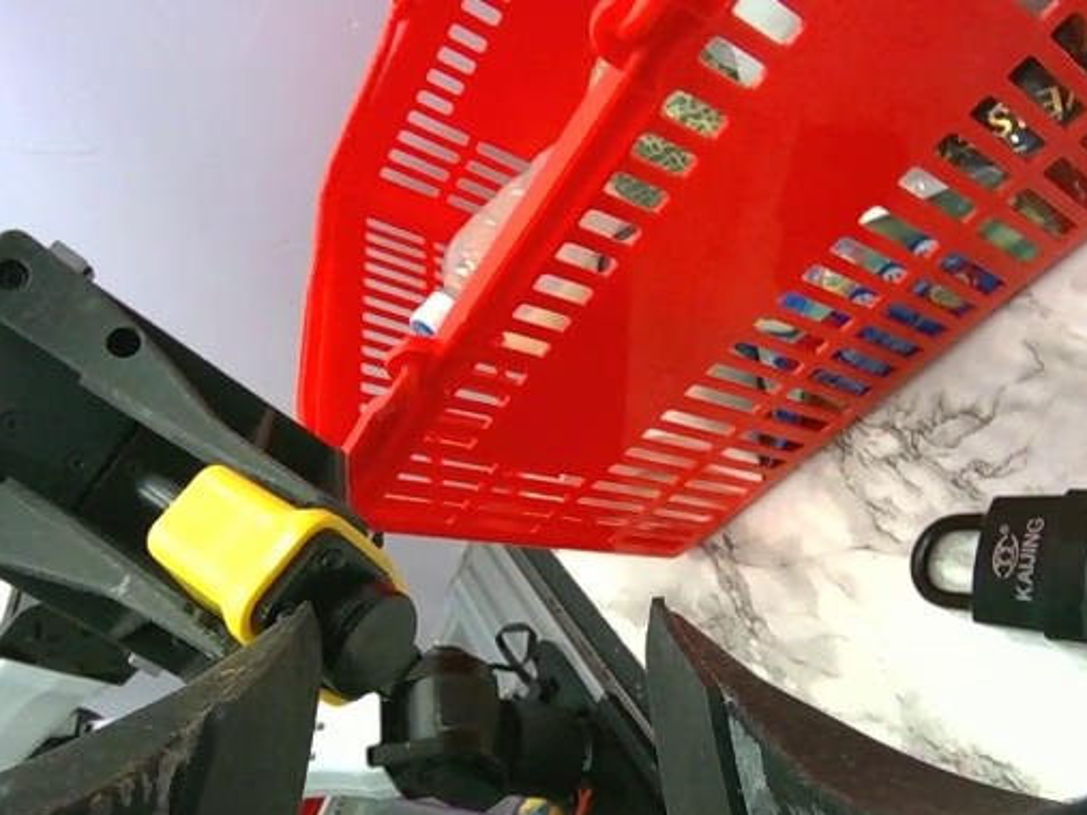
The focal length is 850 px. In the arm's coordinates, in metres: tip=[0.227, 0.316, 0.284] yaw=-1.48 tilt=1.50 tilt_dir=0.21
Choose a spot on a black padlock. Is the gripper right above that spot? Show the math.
Black padlock: at (1058, 558)
Where the gripper would land: right of the picture
Gap right in the picture ≈ -0.005 m
Gap up in the picture ≈ 0.083 m
Picture right, in the arm's axes = (cos(yaw), sin(yaw)) = (cos(-1.48), sin(-1.48)) = (0.091, -0.996)
Picture up, in the arm's axes = (-sin(yaw), cos(yaw)) = (0.996, 0.091)
Move = gap right × picture right + gap up × picture up = -0.005 × (0.091, -0.996) + 0.083 × (0.996, 0.091) = (0.082, 0.013) m
Target = tip + move = (0.227, 0.316) + (0.082, 0.013) = (0.309, 0.329) m
Distance to move = √(0.082² + 0.013²) = 0.083 m
Lined up (within 0.02 m)? 0.083 ≥ 0.02, so no
